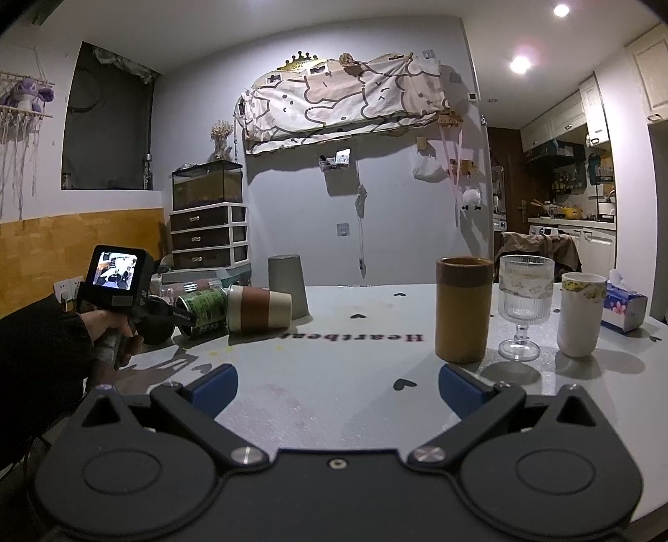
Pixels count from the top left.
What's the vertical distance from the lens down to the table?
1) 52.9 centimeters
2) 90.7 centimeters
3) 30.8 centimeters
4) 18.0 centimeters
4
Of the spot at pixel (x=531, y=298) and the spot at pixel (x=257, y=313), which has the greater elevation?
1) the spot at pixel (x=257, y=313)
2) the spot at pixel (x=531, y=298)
2
